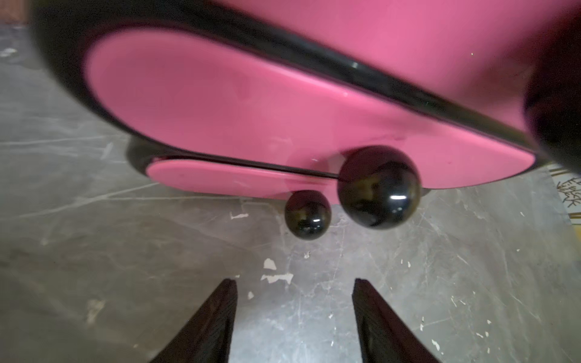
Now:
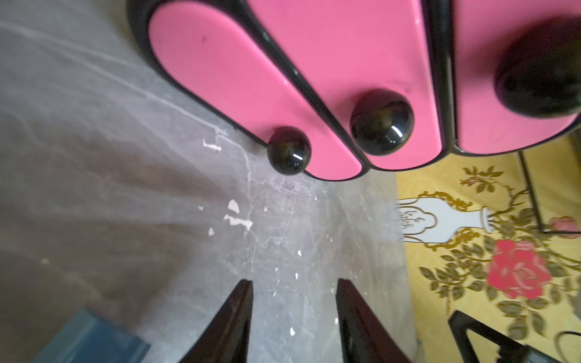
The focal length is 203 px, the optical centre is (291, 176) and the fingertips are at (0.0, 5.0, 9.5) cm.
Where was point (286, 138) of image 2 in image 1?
[298, 206]
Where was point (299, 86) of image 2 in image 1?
[283, 170]
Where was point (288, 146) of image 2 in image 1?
[300, 214]
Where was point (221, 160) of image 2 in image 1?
[250, 225]
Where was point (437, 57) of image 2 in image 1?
[412, 103]
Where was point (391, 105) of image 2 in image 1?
[374, 170]
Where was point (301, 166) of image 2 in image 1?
[320, 227]
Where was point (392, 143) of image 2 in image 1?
[395, 212]
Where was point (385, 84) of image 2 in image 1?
[365, 141]
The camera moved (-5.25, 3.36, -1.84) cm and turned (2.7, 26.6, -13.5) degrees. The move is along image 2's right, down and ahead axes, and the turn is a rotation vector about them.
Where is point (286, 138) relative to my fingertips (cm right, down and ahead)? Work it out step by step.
Match in image 1: (298, 206)
Lens distortion: small
Without the rotation = (298, 206) rotated by (-2.7, -26.6, 13.5) degrees = (189, 209)
Shift in x = 189 − 286 = -97 px
Pixels from centre = 189 − 291 = -102 px
Depth = (focal length × move right − pixels from centre × move ahead) ÷ shift = (203 × (-5.25) − (-102) × (-1.84)) ÷ (-97) = (-1065.75 − 187.68) ÷ (-97) = -1253.43 ÷ (-97) = 12.9 cm
Right of the camera ≈ -0.3 cm
Down from the camera ≈ -2.2 cm
Offset = (right, down, depth) − fingertips = (-0.3, -2.2, 12.9) − (0.0, 5.0, 9.5) = (-0.3, -7.2, 3.4) cm
Would the fingertips close on that exact spot? no
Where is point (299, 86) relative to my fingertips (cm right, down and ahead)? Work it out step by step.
Match in image 1: (283, 170)
Lens distortion: small
Without the rotation = (283, 170) rotated by (-2.7, -26.6, 13.5) degrees = (181, 165)
Shift in x = 181 − 299 = -118 px
Pixels from centre = 181 − 291 = -110 px
Depth = (focal length × move right − pixels from centre × move ahead) ÷ shift = (203 × (-5.25) − (-110) × (-1.84)) ÷ (-118) = (-1065.75 − 202.4) ÷ (-118) = -1268.15 ÷ (-118) = 10.7 cm
Right of the camera ≈ 0.4 cm
Down from the camera ≈ -4.5 cm
Offset = (right, down, depth) − fingertips = (0.4, -4.5, 10.7) − (0.0, 5.0, 9.5) = (0.4, -9.5, 1.2) cm
Would the fingertips close on that exact spot? no
